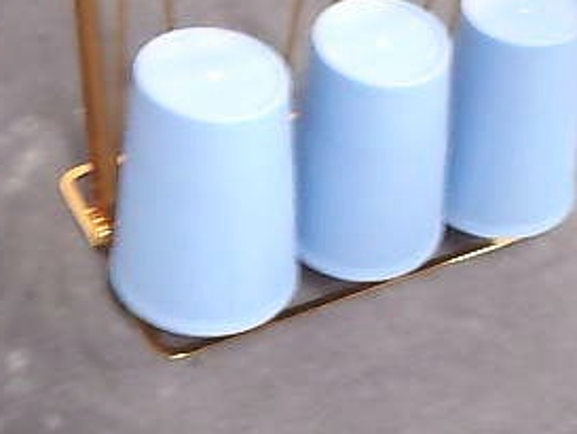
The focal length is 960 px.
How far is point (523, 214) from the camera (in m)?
0.481
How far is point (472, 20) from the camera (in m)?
0.422
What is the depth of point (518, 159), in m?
0.456
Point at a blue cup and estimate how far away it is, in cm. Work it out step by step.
Location: (203, 233)
Opposite edges: (203, 28), (203, 335)
Span in pixels = 335 − 28 = 307 px
True span ≈ 12.8 cm
Distance from the camera = focal length × true span / span in pixels = 960 × 12.8 / 307 = 40.0 cm
